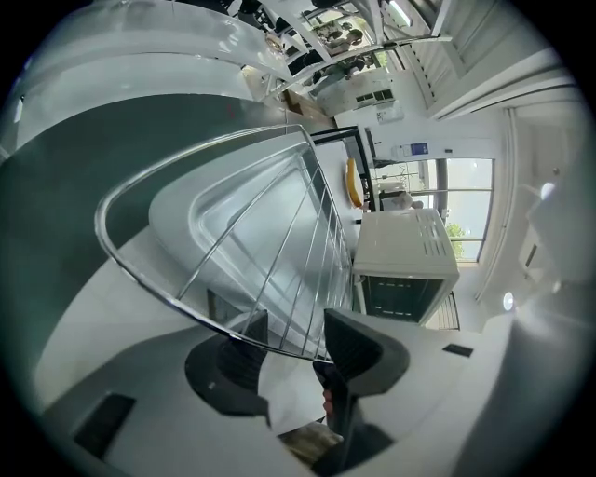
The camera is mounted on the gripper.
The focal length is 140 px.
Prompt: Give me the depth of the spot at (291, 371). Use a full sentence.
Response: As far as I can tell, the spot at (291, 371) is 17.6 cm from the camera.

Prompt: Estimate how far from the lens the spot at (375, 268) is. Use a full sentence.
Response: The spot at (375, 268) is at a depth of 30.8 cm.

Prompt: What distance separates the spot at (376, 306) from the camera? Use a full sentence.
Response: The depth of the spot at (376, 306) is 52.4 cm.

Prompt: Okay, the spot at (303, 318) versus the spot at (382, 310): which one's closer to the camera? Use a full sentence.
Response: Out of the spot at (303, 318) and the spot at (382, 310), closest to the camera is the spot at (303, 318).

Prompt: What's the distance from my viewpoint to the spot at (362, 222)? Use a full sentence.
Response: The estimated depth of the spot at (362, 222) from the camera is 44.1 cm.

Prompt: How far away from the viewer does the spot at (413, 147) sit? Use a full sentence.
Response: In camera coordinates, the spot at (413, 147) has a depth of 258.4 cm.

